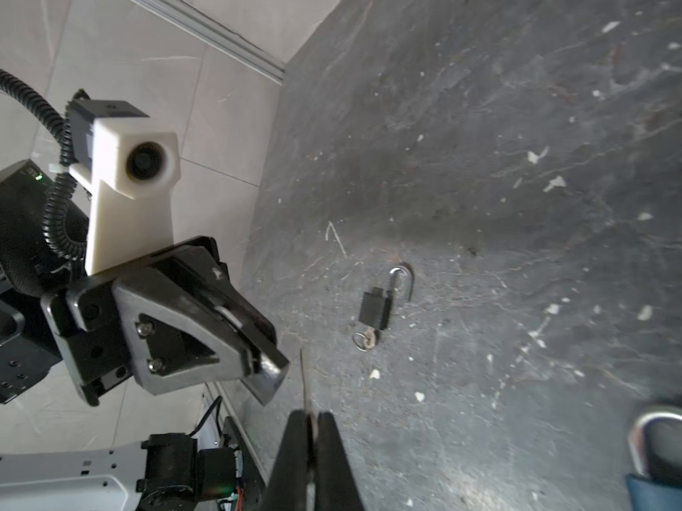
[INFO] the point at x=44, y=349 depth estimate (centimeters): 19.0
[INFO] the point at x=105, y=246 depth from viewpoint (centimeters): 15.5
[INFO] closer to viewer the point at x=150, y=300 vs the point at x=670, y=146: point at x=150, y=300
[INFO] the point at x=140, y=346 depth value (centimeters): 15.3
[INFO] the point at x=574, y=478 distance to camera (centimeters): 17.0
